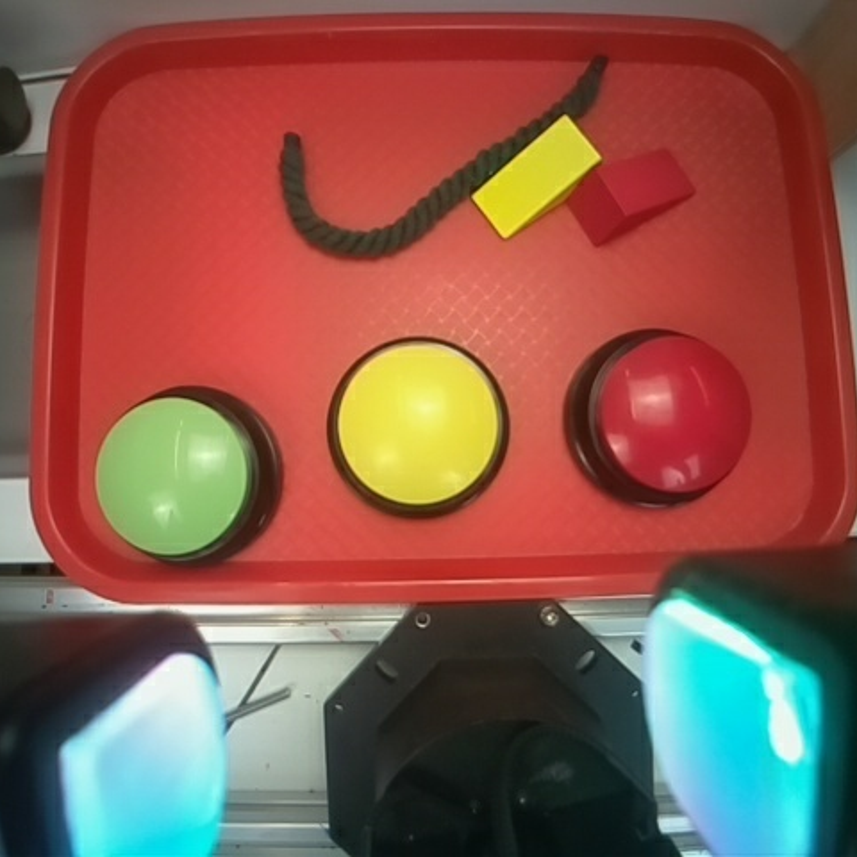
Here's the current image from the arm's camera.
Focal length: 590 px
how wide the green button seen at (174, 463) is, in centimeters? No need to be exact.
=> Somewhere near 7 centimeters.
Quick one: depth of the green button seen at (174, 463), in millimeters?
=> I'd say 261 millimeters.
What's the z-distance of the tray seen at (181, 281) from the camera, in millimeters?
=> It's 306 millimeters away.
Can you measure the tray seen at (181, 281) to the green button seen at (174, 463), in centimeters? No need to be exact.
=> roughly 11 centimeters
